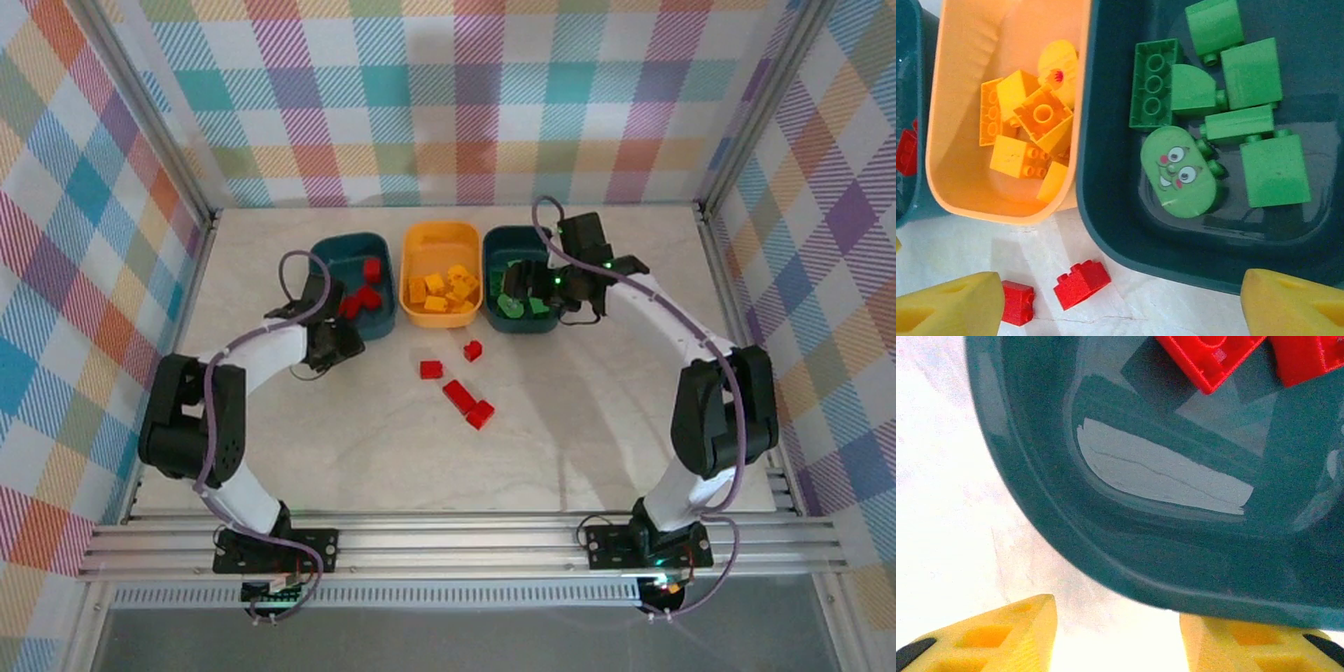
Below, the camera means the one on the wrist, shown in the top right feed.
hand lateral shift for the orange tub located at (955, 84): 6 inches left
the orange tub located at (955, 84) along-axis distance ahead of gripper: 9 inches
